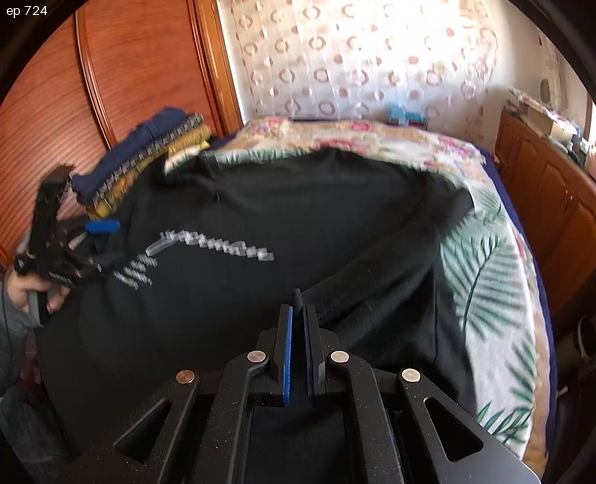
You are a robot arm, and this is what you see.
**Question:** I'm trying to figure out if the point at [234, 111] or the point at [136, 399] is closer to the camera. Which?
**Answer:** the point at [136, 399]

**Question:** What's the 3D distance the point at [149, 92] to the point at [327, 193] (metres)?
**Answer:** 1.034 m

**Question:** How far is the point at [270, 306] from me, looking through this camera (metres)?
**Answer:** 0.154 m

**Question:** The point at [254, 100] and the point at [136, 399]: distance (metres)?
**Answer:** 2.328 m

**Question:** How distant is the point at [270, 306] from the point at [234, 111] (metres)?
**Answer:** 2.299 m

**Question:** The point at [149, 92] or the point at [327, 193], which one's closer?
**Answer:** the point at [327, 193]

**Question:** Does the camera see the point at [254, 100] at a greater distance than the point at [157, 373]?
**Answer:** yes

